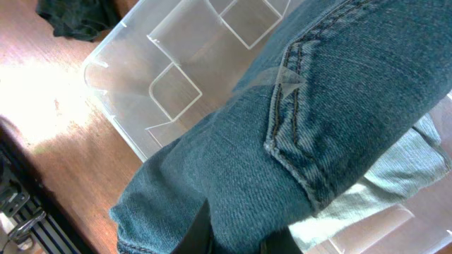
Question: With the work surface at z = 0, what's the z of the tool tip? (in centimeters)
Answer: 28.1 centimeters

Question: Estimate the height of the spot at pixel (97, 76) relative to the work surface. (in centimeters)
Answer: 12.0 centimeters

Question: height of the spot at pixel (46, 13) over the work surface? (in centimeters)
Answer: 3.3 centimeters

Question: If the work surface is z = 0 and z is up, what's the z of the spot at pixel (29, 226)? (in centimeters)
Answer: 2.4 centimeters

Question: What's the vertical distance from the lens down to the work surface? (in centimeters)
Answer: 37.4 centimeters

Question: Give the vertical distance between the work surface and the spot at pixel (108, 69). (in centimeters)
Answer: 10.7 centimeters

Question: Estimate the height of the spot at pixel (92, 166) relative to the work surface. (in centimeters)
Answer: 0.0 centimeters

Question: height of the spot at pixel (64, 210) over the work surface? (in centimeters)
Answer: 0.0 centimeters

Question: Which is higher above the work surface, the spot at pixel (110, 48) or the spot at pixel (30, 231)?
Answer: the spot at pixel (110, 48)

